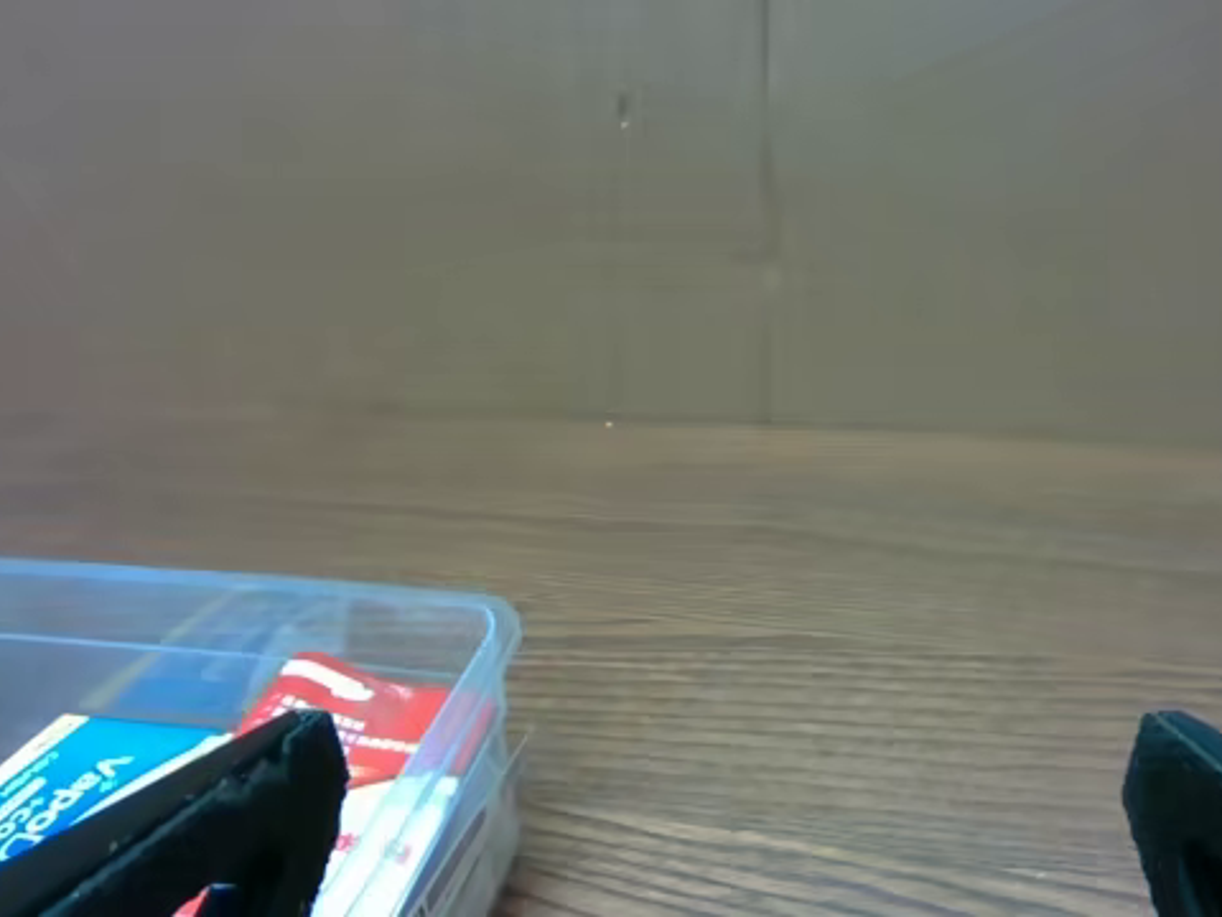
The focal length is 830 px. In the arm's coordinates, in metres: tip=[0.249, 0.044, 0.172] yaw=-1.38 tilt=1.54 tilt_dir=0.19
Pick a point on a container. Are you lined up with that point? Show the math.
Container: pixel (49, 638)
Going straight down, the gripper lands: below the picture
Error right in the picture ≈ -0.266 m
Error up in the picture ≈ 0.183 m
Picture right, in the arm's axes = (cos(yaw), sin(yaw)) = (cos(-1.38), sin(-1.38)) = (0.190, -0.982)
Picture up, in the arm's axes = (-sin(yaw), cos(yaw)) = (0.982, 0.190)
Move = error right * picture right + error up * picture up = -0.266 * (0.190, -0.982) + 0.183 * (0.982, 0.190) = (0.129, 0.296) m
New position = tip + move = (0.249, 0.044) + (0.129, 0.296) = (0.378, 0.340) m
Distance to move = sqrt(0.129^2 + 0.296^2) = 0.323 m
Lined up (within 0.02 m)? 0.323 >= 0.02, so no
